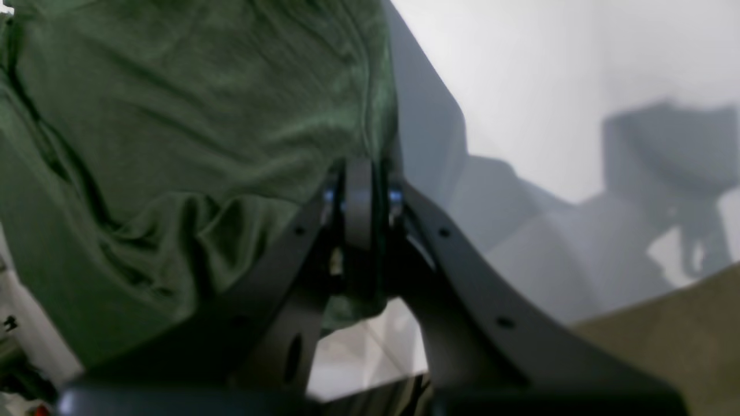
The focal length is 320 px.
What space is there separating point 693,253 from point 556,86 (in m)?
0.093

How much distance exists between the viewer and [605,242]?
0.148 metres

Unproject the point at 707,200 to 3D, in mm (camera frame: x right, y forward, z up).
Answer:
(136, 126, 3)

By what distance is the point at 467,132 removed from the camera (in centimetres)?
15.9

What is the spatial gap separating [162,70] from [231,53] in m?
0.062

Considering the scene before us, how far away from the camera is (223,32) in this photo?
18.0 centimetres

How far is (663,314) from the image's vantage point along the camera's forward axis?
0.485 ft

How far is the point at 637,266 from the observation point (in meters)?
0.146

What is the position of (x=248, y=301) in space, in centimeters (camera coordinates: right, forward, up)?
(-2.4, 6.2, -1.8)

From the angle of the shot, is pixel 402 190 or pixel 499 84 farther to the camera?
pixel 499 84

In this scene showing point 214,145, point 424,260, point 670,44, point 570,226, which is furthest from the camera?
point 214,145

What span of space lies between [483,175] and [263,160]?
0.419ft

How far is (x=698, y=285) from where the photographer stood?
138 mm

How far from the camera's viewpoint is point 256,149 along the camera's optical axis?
7.61 inches

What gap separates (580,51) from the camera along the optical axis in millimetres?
128

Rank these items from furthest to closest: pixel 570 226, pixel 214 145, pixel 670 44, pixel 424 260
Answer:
pixel 214 145 → pixel 570 226 → pixel 670 44 → pixel 424 260

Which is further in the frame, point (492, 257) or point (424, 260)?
point (492, 257)

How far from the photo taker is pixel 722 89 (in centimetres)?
11.3

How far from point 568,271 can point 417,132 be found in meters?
0.106

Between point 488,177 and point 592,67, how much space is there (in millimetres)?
62

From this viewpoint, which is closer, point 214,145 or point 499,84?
point 499,84

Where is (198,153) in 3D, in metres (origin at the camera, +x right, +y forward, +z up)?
(-0.117, 0.213, 0.037)

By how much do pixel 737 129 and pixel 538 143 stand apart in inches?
2.63
